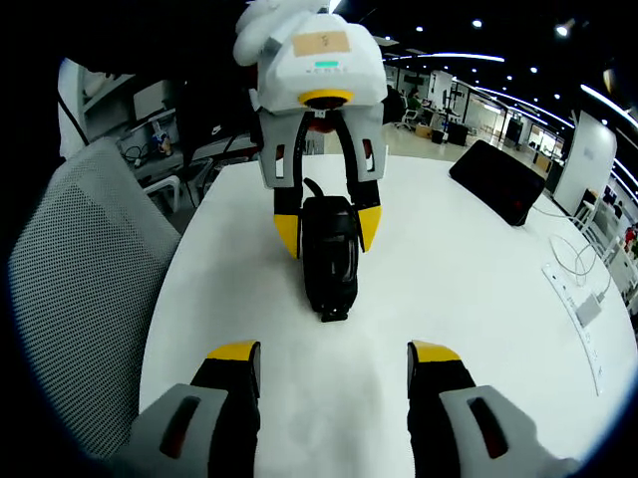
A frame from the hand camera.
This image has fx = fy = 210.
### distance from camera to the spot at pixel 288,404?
12.4 cm

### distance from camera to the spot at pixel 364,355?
15.7 cm

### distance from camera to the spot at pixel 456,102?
374.4 cm

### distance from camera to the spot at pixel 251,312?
18.3 cm

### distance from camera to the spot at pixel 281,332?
17.0 cm

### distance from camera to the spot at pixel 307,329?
17.4 cm

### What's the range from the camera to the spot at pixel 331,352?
15.9 cm

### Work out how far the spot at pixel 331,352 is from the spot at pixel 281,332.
4.6 cm

